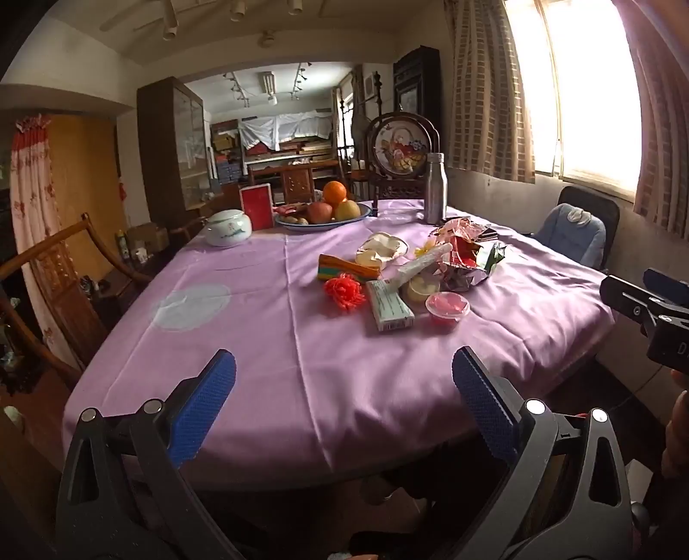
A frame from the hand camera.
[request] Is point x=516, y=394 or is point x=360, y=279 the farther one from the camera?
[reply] point x=360, y=279
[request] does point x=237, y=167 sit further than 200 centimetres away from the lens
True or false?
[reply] true
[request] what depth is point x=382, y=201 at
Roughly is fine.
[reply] 106 centimetres
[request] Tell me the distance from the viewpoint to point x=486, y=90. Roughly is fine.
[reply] 100 centimetres
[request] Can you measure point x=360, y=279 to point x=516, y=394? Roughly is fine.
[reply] 34 centimetres
